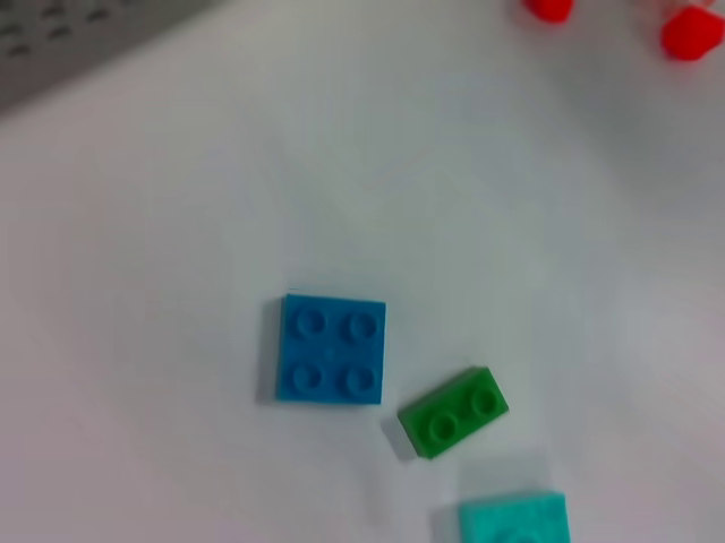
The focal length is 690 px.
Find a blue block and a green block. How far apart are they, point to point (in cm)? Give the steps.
Blue block: pixel (331, 347), depth ≈ 20.6 cm
Green block: pixel (453, 412), depth ≈ 21.2 cm
Gap across the image ≈ 4.3 cm
Depth gap = 21.2 - 20.6 = 0.6 cm
Total distance = √(gap across the image² + depth gap²) = √(4.3² + 0.6²) = 4.3 cm
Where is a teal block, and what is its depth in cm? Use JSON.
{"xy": [513, 519], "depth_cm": 21.8}
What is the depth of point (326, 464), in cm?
20.9
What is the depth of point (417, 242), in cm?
22.4
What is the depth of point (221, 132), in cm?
21.2
